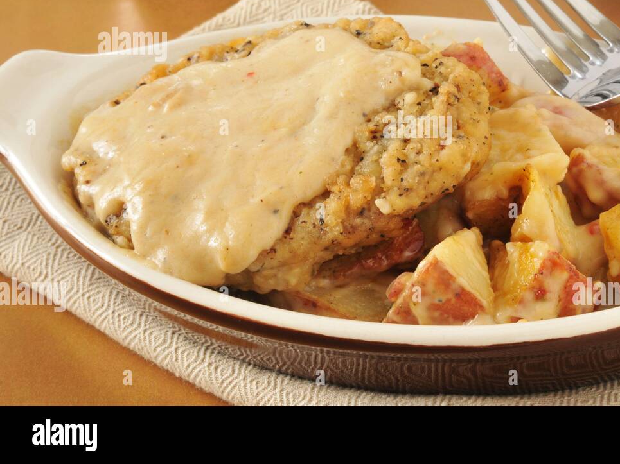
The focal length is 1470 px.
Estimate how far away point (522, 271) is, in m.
0.34
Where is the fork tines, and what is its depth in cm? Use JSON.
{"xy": [559, 17], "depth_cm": 42.5}
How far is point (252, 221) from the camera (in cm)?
33.8
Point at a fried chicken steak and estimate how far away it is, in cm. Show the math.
Position in the image: (353, 185)
Endpoints: (85, 211), (486, 131)
Size in pixels = √((486 - 85)² + (211 - 131)²) = 409 px
Actual size ≈ 9.6 cm
Distance = focal length × actual size / size in pixels = 1470 × 9.6 / 409 = 34.5 cm
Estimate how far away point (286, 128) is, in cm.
35.4
